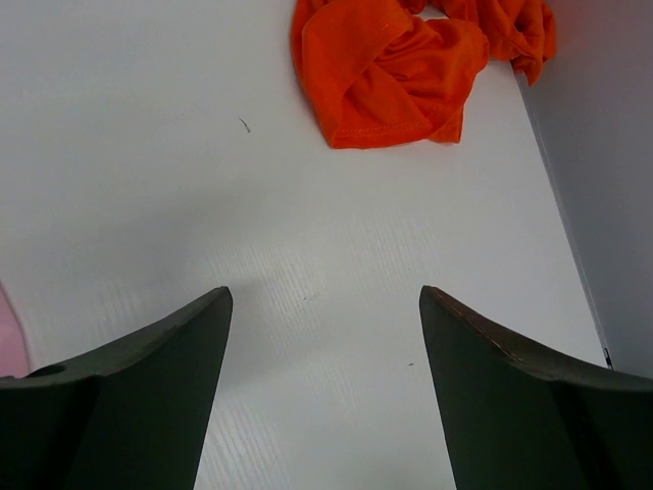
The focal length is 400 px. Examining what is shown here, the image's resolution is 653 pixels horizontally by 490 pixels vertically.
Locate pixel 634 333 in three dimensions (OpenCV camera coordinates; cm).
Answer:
(34.7, 9.4, 44.7)

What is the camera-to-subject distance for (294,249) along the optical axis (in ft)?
1.035

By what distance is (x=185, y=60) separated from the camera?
0.300 m

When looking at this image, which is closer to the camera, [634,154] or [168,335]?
[168,335]

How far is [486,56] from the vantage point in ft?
1.179

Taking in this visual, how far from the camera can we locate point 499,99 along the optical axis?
0.406 m

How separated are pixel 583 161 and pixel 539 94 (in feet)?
0.291

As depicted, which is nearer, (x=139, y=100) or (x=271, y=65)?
(x=139, y=100)

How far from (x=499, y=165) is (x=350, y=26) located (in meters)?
0.204

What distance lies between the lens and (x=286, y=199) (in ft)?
1.040

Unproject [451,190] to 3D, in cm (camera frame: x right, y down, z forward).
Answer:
(11.6, -5.6, 37.4)

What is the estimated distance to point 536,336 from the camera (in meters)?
0.393

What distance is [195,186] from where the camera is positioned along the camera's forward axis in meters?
0.294

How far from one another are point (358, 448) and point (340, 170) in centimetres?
22.8

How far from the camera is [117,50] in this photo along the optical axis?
0.284 metres

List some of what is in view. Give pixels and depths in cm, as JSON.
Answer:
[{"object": "bright orange t-shirt", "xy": [393, 66], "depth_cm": 32.2}]

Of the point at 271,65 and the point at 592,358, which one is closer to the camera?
the point at 271,65

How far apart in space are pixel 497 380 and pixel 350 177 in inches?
10.69
